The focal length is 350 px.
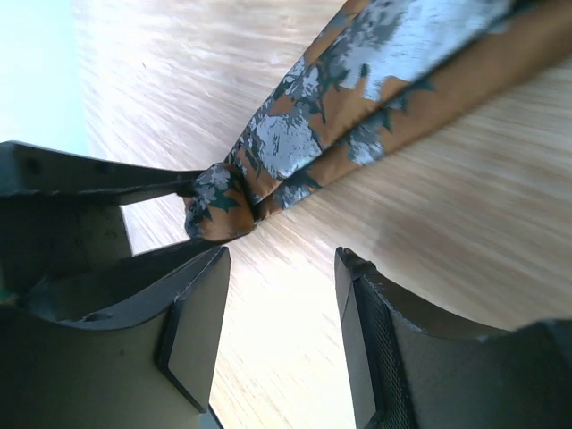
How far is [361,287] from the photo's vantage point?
0.103 m

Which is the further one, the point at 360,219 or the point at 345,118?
the point at 360,219

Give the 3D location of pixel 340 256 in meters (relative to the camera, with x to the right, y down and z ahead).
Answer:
(0.021, 0.017, 0.140)

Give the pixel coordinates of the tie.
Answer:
(357, 98)

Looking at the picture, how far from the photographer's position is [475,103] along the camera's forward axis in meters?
0.102

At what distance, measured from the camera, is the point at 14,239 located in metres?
0.134

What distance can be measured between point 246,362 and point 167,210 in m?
0.170

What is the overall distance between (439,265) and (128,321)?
0.105 meters

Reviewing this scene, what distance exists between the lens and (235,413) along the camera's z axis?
0.999 feet

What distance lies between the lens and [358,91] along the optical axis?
0.400 ft

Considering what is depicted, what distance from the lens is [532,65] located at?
8.9 cm

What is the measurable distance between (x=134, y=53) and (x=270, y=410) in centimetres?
35.1

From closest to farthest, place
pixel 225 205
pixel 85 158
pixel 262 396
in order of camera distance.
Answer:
pixel 85 158, pixel 225 205, pixel 262 396

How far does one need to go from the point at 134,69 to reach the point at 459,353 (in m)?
0.400

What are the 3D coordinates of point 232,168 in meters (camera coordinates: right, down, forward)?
(-0.031, -0.026, 0.200)

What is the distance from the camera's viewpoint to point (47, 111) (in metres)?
0.635

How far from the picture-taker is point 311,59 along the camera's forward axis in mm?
141

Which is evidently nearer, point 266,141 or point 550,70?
point 550,70
